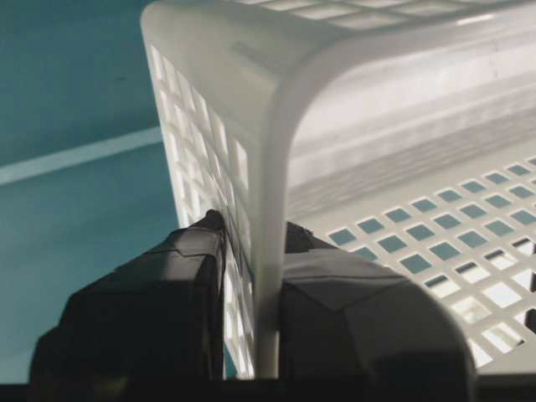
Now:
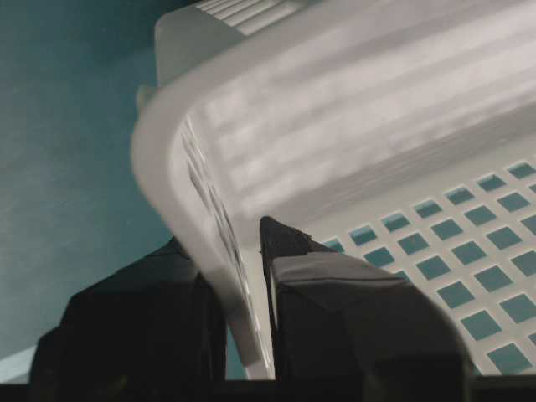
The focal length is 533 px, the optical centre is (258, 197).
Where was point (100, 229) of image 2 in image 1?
out of view
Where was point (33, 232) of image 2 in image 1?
out of view
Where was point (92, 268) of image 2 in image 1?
out of view
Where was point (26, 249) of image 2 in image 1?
out of view
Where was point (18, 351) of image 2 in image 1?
out of view
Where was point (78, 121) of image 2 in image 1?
out of view
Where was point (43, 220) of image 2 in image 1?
out of view
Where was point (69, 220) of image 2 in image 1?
out of view
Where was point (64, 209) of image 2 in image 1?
out of view
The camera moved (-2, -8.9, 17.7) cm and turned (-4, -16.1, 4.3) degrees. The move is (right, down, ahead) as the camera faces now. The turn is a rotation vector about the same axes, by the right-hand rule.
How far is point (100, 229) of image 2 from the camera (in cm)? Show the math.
In image 1: out of view, so can't triangulate
Depth by eye ≈ 23.3 cm
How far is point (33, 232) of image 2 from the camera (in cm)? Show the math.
In image 1: out of view, so can't triangulate
Depth by eye ≈ 22.6 cm
